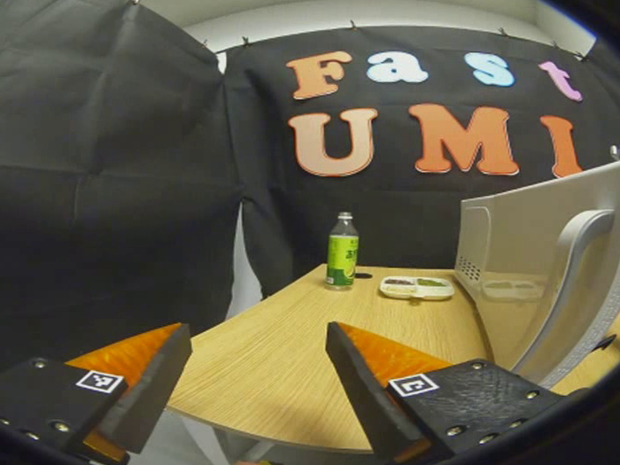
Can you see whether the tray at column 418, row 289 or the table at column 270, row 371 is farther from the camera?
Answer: The tray.
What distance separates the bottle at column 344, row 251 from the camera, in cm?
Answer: 63.4 centimeters.
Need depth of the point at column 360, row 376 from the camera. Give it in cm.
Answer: 10.0 centimeters.
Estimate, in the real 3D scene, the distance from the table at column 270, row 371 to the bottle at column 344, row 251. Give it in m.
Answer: 0.374 meters.
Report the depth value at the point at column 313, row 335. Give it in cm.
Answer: 42.9 centimeters.
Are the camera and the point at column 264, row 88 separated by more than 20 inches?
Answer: Yes.
